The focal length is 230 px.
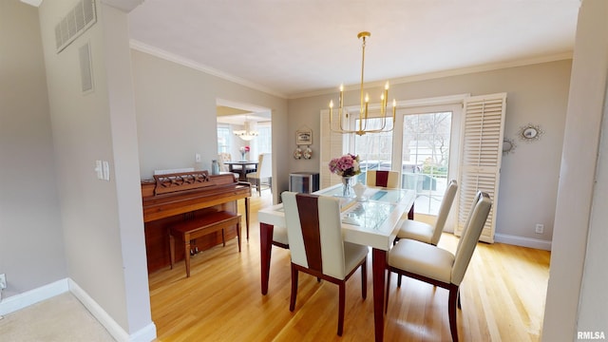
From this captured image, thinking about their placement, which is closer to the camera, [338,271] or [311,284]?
[338,271]

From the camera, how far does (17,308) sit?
1784 millimetres

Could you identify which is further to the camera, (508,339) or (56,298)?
(56,298)

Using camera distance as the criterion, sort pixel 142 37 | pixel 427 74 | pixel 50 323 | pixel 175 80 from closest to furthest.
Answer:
1. pixel 50 323
2. pixel 142 37
3. pixel 175 80
4. pixel 427 74

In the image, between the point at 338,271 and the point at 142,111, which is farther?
the point at 142,111

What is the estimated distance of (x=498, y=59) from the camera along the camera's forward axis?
9.18 feet

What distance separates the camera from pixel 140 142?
2.50m

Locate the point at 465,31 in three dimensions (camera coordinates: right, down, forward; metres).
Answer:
(1.52, -1.31, 2.15)

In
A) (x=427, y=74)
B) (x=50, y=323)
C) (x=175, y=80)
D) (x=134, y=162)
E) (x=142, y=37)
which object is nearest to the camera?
(x=134, y=162)

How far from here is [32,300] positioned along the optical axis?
72.8 inches

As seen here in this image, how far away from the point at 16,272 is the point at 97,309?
763 millimetres

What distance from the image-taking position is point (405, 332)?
5.30 ft

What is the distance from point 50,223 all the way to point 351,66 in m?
3.50

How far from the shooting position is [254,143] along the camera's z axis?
880 centimetres

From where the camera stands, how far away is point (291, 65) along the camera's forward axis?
9.86 feet

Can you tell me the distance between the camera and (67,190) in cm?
181

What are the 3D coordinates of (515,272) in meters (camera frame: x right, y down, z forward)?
(2.19, 1.05, 2.38)

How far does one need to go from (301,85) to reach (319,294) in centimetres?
326

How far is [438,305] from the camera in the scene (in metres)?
1.89

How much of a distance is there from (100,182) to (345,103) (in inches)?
138

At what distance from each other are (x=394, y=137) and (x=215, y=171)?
282cm

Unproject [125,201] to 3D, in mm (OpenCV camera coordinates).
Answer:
(-1063, 184, 1368)

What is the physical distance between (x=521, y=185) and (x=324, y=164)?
279 cm
